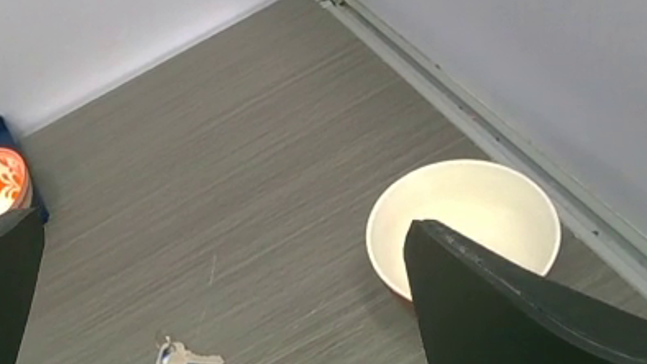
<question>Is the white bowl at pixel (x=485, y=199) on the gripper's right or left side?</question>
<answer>right</answer>
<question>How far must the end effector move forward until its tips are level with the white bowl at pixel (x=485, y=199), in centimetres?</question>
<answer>17.1</answer>
